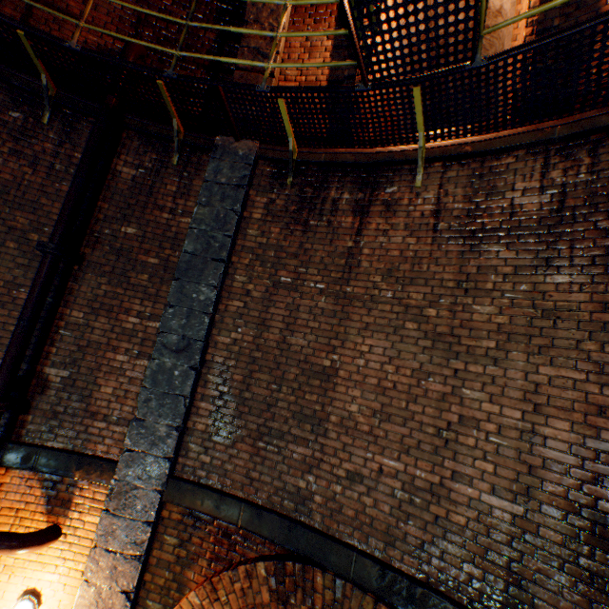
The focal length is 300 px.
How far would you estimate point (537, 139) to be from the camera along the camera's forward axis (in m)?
3.37

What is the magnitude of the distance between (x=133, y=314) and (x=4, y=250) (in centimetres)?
190

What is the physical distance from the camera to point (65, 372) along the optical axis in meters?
4.20

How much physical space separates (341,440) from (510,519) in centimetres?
170

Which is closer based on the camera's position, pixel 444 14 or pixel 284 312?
pixel 444 14

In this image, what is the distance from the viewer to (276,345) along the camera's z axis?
13.7 ft

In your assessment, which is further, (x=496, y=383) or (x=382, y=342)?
(x=382, y=342)

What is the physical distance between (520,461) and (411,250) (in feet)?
8.07

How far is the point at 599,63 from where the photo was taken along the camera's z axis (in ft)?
8.82

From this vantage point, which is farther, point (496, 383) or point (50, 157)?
point (50, 157)

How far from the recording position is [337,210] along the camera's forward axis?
4.39 metres

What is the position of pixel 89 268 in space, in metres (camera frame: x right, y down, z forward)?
(-3.12, -0.52, 4.43)

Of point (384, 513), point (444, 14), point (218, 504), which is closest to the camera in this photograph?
point (444, 14)

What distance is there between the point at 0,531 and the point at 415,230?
6178mm

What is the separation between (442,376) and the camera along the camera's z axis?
3.34 metres

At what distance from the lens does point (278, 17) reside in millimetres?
4777

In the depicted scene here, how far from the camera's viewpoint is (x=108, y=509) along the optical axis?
3.83 m

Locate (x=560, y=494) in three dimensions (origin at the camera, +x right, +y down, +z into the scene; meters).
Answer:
(2.19, 1.62, 2.60)

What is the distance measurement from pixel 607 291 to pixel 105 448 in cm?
597

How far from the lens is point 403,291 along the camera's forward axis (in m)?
3.78

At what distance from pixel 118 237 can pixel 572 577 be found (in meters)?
6.24

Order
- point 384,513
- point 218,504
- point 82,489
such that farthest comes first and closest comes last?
point 82,489 > point 218,504 > point 384,513

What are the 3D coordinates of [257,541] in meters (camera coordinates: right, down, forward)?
(-0.57, 2.85, 3.66)
